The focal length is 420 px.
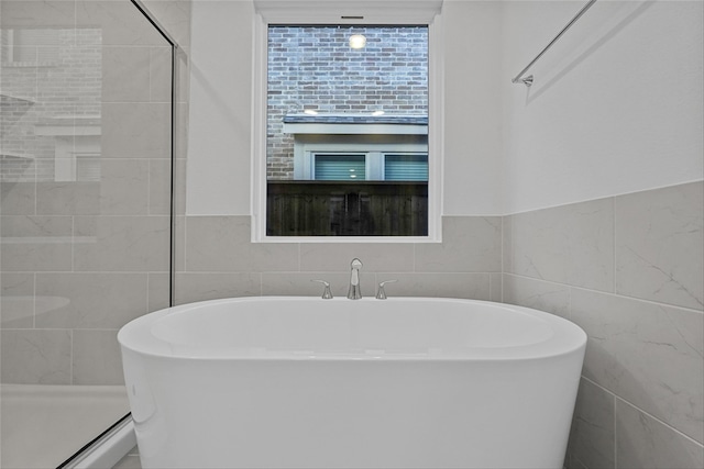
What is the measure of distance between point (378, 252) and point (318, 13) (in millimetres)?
1259

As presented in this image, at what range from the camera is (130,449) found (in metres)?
1.54

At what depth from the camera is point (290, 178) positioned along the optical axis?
219 cm

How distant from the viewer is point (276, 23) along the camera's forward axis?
7.14 ft

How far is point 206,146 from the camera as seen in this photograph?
201 cm

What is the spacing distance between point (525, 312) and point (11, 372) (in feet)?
5.55

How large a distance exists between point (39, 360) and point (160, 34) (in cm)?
144

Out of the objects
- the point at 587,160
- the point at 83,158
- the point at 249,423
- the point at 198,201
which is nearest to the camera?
the point at 249,423

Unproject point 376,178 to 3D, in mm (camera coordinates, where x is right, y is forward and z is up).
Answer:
(130, 2195, 294)

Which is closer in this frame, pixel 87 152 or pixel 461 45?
pixel 87 152

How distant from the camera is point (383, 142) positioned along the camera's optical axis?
2205 millimetres

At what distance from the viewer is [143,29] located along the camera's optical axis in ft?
6.03

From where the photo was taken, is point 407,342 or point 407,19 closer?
point 407,342

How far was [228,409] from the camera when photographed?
0.92 meters

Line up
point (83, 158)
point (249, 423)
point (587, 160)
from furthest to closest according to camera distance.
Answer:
1. point (83, 158)
2. point (587, 160)
3. point (249, 423)

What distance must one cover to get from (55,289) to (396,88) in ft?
5.80

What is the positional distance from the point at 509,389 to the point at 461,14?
5.92ft

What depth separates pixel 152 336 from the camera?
3.53ft

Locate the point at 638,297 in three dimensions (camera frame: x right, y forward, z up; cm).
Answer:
(74, 108, -16)

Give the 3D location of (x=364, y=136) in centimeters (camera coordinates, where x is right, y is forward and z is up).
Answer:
(7, 221, 52)

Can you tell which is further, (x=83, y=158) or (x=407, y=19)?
(x=407, y=19)

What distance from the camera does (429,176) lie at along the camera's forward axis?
2.18m

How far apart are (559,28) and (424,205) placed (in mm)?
979
